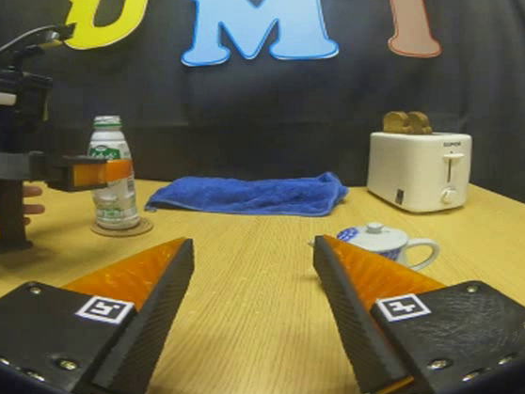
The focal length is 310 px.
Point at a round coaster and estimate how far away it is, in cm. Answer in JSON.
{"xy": [143, 226], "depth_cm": 43.4}
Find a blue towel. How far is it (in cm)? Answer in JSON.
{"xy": [218, 195], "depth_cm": 54.1}
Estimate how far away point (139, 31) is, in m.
0.697
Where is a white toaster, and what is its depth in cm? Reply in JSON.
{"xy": [419, 165], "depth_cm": 41.4}
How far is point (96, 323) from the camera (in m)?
0.067
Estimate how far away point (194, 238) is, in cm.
39.5
